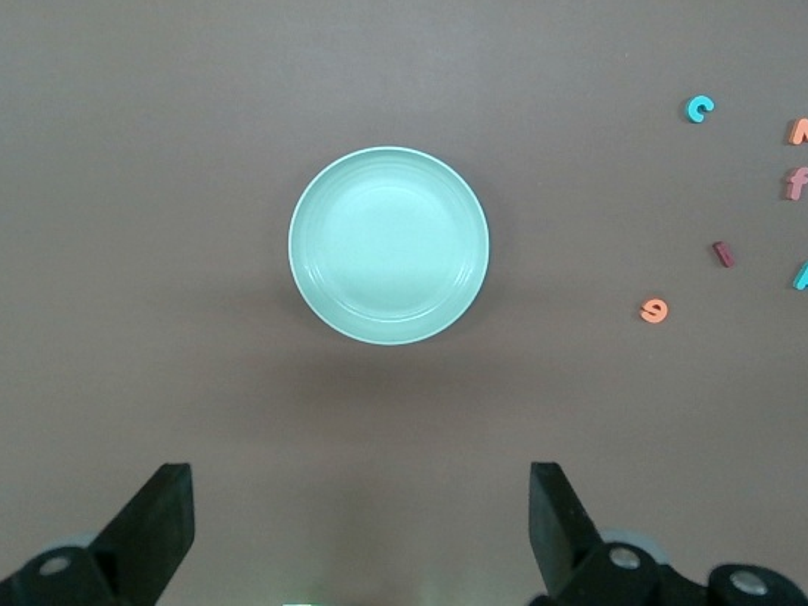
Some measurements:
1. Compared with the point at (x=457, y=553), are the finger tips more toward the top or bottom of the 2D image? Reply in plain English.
The finger tips are nearer the top of the 2D image than the point at (x=457, y=553).
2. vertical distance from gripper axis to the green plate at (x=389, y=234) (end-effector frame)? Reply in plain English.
It's 5.1 centimetres up.
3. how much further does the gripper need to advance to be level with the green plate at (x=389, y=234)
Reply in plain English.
Around 41.8 centimetres to go.
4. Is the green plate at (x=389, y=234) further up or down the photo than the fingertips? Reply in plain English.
The green plate at (x=389, y=234) is further up in the photo.
